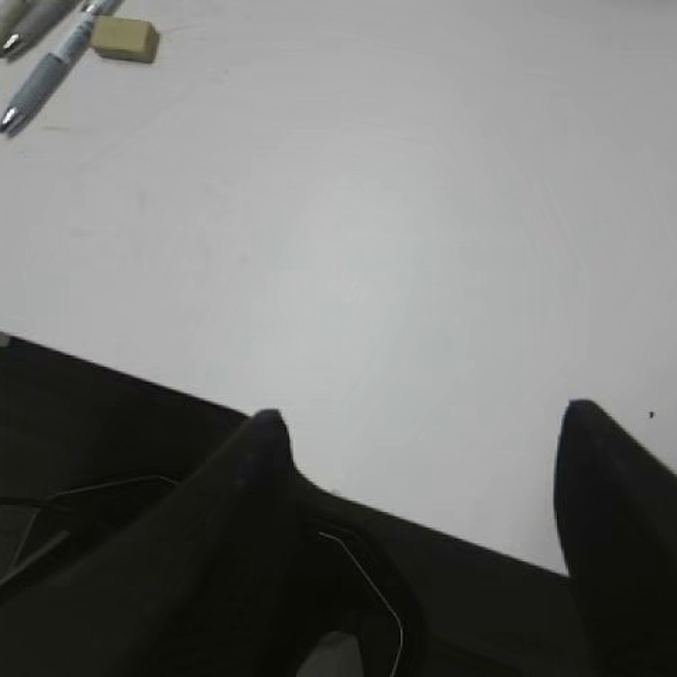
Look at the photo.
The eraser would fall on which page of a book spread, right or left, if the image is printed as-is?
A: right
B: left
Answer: B
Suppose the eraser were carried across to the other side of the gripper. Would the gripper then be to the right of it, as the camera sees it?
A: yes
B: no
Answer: B
